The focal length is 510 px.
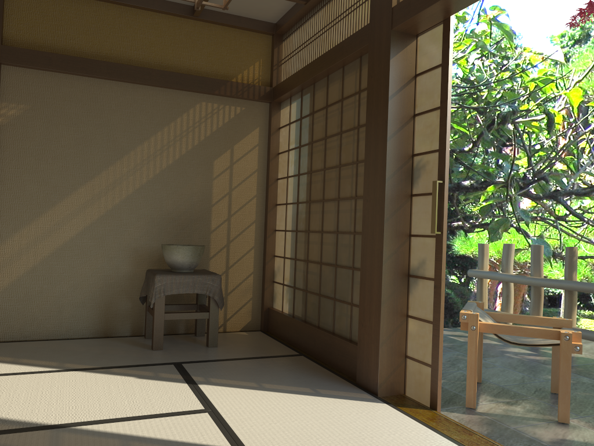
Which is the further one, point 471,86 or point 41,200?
point 471,86

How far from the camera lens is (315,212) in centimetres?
423

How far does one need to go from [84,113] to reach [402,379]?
335 centimetres

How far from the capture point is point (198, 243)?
480cm

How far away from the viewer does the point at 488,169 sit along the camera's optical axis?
8.65m

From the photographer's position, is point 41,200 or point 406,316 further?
point 41,200

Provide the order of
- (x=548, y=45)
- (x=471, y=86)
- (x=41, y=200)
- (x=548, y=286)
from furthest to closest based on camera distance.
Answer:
(x=471, y=86), (x=548, y=45), (x=548, y=286), (x=41, y=200)

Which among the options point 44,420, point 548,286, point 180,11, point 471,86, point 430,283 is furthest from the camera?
point 471,86

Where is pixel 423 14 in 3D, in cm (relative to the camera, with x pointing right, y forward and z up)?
(71, 291, 118)

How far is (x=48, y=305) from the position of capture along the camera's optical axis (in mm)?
4292

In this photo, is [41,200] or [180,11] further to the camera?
[180,11]

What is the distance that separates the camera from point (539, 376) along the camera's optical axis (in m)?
4.09

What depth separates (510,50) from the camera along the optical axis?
854 cm

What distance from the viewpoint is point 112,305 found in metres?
4.49

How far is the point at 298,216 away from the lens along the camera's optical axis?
454 cm

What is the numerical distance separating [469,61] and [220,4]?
564cm

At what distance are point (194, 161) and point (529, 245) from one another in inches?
233

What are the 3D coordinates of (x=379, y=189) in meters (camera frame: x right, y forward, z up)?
(0.51, 3.18, 0.21)

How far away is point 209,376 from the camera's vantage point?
3372mm

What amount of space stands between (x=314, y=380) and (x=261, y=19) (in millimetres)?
3412

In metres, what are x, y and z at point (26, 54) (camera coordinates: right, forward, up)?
(-2.19, 4.16, 1.36)

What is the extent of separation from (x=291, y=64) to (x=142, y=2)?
1.42 metres

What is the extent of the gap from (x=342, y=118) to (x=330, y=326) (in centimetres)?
157
